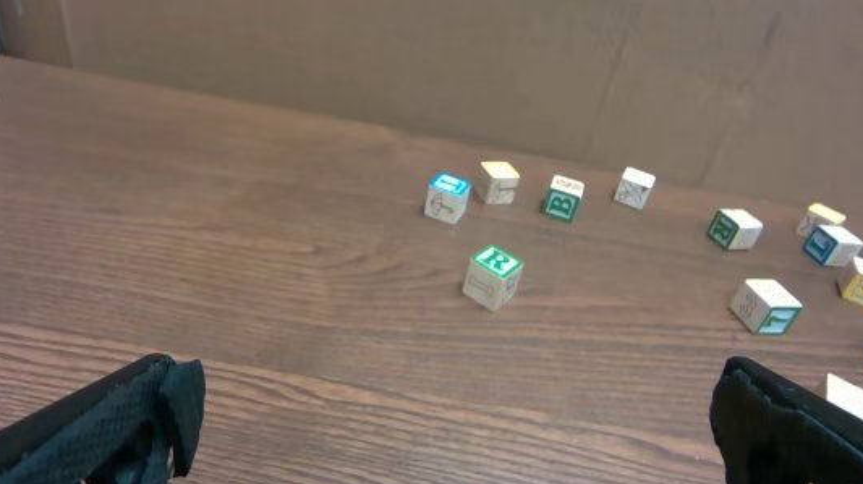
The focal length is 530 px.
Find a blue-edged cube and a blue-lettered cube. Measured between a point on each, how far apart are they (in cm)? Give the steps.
Blue-edged cube: pixel (833, 246), depth ≈ 49.6 cm
Blue-lettered cube: pixel (447, 188), depth ≈ 45.0 cm
Gap across the image ≈ 37.2 cm
Depth gap = 49.6 - 45.0 = 4.6 cm
Straight-line distance = sqrt(gap across the image^2 + depth gap^2) = sqrt(37.2^2 + 4.6^2) = 37.5 cm
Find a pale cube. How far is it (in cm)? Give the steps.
Position in the image: (765, 305)
Opposite edges: (747, 326), (782, 287)
Apparent size = sqrt((782 - 747)^2 + (326 - 287)^2) = 52 px
Real size ≈ 4.0 cm
Distance from the camera = focal length * real size / apparent size = 530 * 4.0 / 52 = 40.8 cm
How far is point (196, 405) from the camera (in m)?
0.104
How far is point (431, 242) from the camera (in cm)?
43.3
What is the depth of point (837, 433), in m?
0.066
